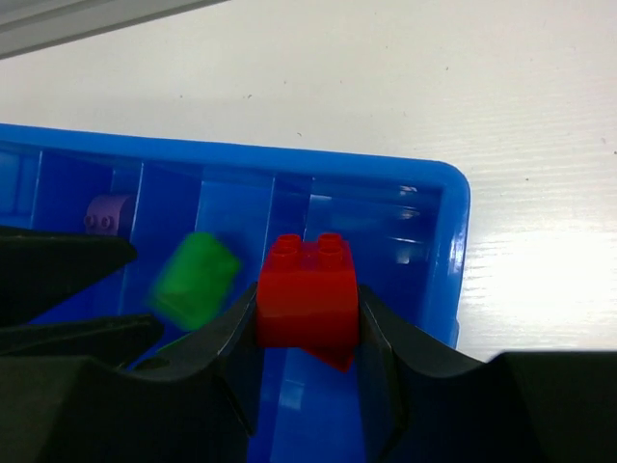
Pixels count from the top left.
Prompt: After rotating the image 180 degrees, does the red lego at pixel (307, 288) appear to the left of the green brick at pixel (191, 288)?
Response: Yes

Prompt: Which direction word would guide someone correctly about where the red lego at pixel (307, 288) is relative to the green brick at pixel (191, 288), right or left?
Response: Right

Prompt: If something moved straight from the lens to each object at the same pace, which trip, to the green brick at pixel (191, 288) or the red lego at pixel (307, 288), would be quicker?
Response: The red lego

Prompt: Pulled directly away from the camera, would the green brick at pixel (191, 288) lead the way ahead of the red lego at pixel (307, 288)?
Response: Yes

